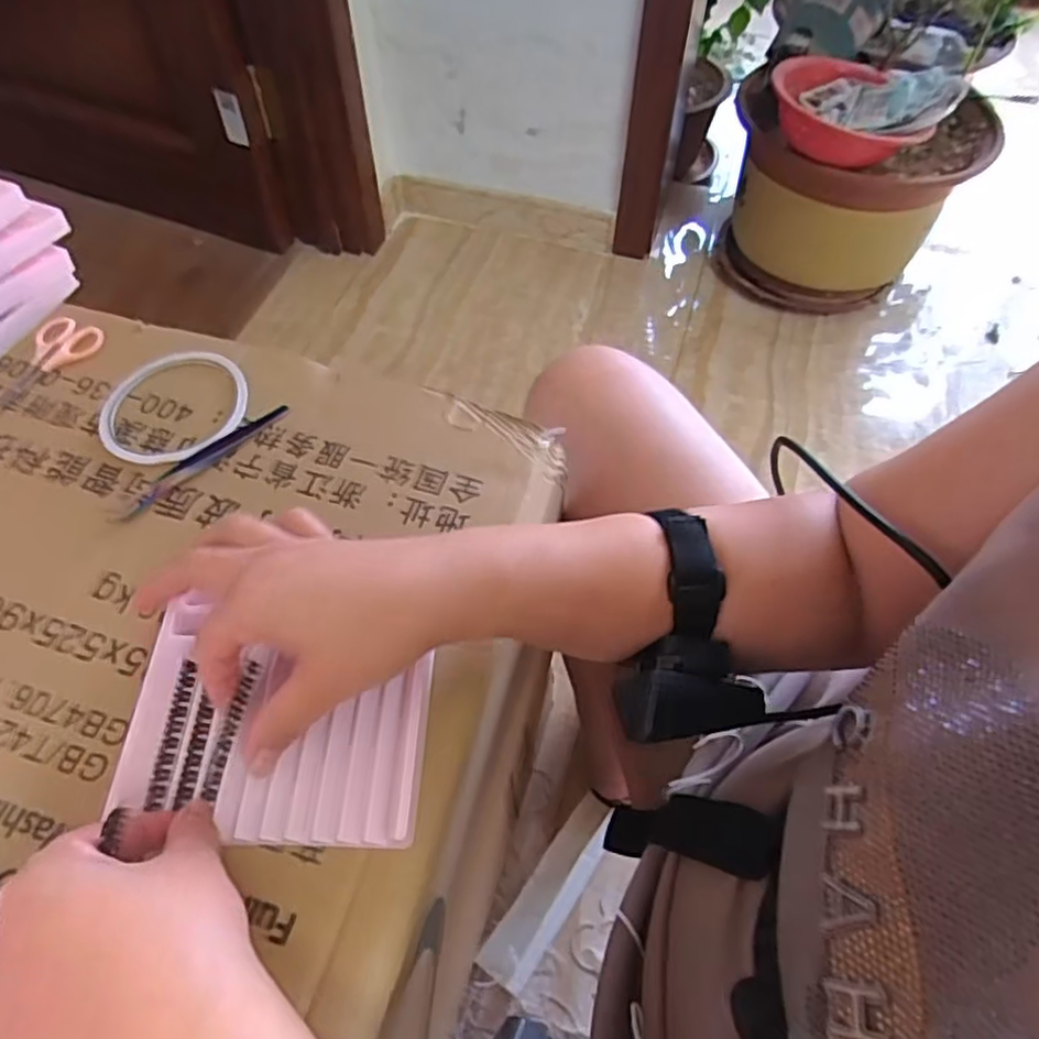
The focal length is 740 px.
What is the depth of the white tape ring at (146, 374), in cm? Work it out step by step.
Opposite edges: (103, 448), (239, 367)
Actual span parallel to the image plane ≈ 10.1 cm
Span in the image = √((239 − 103)² + (448 − 367)²) = 158 px
Depth = focal length × actual span / span in the image = 740 × 10.1 / 158 = 47.3 cm
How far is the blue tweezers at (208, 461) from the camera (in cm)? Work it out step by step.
Opposite edges: (117, 518), (288, 407)
Actual span parallel to the image plane ≈ 12.6 cm
Span in the image = √((288 − 117)² + (518 − 407)²) = 204 px
Depth = focal length × actual span / span in the image = 740 × 12.6 / 204 = 45.7 cm
